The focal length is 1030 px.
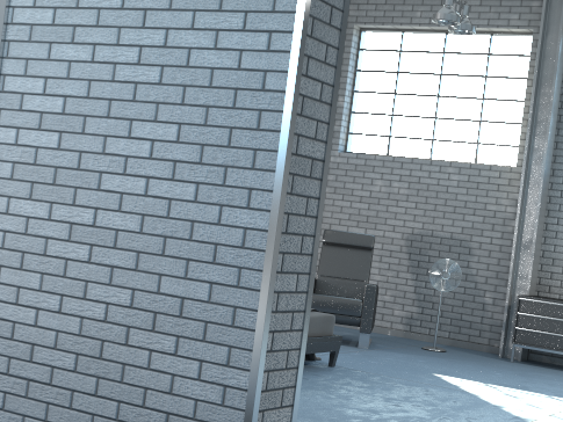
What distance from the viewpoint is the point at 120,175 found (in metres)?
4.09

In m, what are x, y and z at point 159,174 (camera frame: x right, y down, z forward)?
(-0.46, -0.14, 3.98)

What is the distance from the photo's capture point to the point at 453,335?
11.1 meters

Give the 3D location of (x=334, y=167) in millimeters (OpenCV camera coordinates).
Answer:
(624, -507, 12004)

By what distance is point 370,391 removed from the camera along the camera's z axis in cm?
729

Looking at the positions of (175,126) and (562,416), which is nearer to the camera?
(175,126)

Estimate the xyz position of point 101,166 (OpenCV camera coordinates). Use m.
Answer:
(-0.70, -0.17, 4.14)

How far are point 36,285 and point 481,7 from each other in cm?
799

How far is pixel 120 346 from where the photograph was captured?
4023mm

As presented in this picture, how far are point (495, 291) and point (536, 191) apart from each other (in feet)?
3.89

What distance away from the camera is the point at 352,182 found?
1187cm

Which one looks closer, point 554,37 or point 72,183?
point 72,183

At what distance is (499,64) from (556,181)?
60.6 inches

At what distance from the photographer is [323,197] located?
3.93 meters

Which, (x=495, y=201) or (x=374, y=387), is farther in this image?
(x=495, y=201)

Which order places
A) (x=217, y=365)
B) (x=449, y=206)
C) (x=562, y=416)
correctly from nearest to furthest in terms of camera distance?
(x=217, y=365)
(x=562, y=416)
(x=449, y=206)

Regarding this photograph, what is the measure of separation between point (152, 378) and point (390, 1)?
28.2ft

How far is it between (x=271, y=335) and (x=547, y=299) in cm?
679

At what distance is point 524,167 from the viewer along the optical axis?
34.3 feet

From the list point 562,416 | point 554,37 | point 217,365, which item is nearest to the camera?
point 217,365

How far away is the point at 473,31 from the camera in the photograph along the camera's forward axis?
9684 millimetres

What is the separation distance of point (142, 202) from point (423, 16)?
810 centimetres

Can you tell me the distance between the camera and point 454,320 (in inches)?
435
